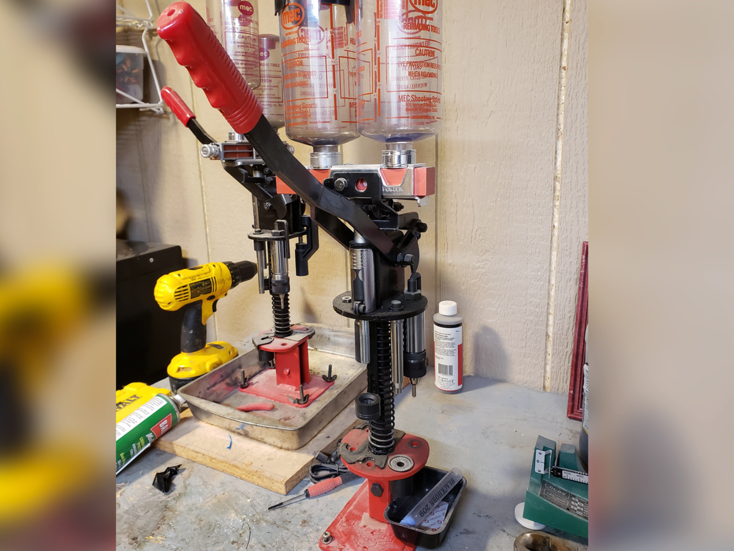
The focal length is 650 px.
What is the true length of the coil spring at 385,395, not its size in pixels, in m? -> 0.164 m.
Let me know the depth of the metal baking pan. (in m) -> 1.067 m.
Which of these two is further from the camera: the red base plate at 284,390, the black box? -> The black box.
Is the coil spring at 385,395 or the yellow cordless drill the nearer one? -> The coil spring.
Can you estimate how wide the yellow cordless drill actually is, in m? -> 0.162 m.
